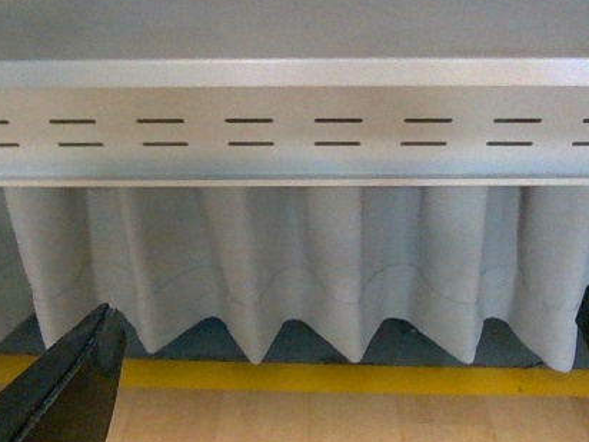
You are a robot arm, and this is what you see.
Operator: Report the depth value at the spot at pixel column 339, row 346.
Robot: 76.7 cm
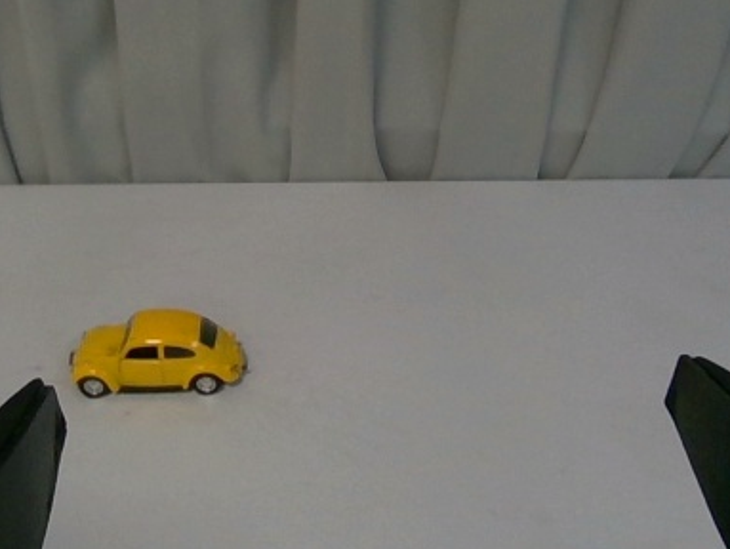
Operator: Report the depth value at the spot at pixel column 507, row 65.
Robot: 61.0 cm
